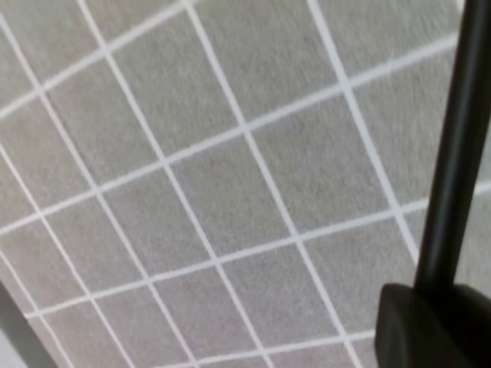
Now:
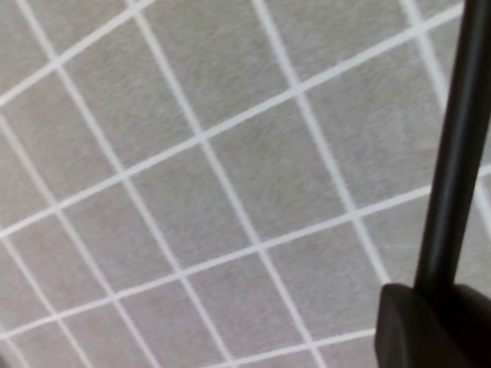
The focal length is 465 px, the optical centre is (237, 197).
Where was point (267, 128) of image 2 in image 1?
[312, 122]
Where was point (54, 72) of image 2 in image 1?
[103, 59]
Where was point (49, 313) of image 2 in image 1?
[84, 293]
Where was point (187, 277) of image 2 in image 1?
[222, 264]
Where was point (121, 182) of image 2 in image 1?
[162, 169]
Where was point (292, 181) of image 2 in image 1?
[334, 175]
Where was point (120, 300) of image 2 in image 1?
[154, 283]
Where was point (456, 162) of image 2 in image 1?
on the gripper
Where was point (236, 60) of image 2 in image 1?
[286, 53]
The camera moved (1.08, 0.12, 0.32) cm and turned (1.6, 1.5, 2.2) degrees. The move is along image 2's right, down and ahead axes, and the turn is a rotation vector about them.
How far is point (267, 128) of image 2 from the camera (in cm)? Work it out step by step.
Match in image 1: (312, 122)
Lens distortion: small
With the camera's turn undone = (312, 122) rotated by (-1.6, -1.5, -2.2) degrees = (297, 133)
Shift in x = 297 - 267 = 30 px
Pixels from centre = 297 - 237 = 60 px
Depth = (focal length * move right - pixels from centre * move ahead) / shift = (465 * 1.08 - 60 * 0.32) / 30 = (502.2 - 19.2) / 30 = 483 / 30 = 16.1 cm
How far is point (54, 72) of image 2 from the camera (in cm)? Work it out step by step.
Match in image 1: (103, 59)
Lens distortion: small
With the camera's turn undone = (103, 59) rotated by (-1.6, -1.5, -2.2) degrees = (86, 77)
Shift in x = 86 - 54 = 32 px
Pixels from centre = 86 - 237 = -151 px
Depth = (focal length * move right - pixels from centre * move ahead) / shift = (465 * 1.08 - (-151) * 0.32) / 32 = (502.2 - (-48.32)) / 32 = 550.52 / 32 = 17.2 cm
